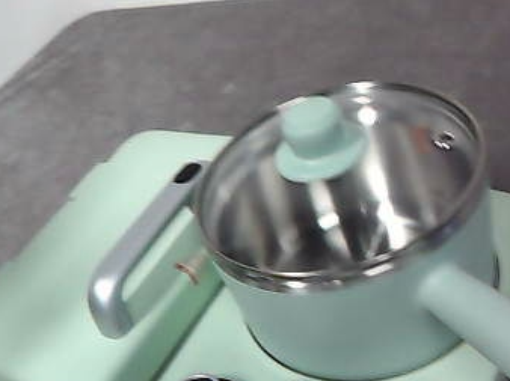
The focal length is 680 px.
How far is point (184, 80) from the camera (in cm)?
83.0
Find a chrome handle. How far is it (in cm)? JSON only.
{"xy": [107, 303], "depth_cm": 42.2}
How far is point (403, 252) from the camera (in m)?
0.322
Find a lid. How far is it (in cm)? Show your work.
Pixel: (358, 175)
Edge pixels: (201, 225), (483, 144)
Size in pixels = sqrt((483 - 201)^2 + (225 - 144)^2) = 293 px
Physical size ≈ 15.6 cm
Distance = focal length * physical size / size in pixels = 680 * 15.6 / 293 = 36.2 cm
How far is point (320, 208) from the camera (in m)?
0.378
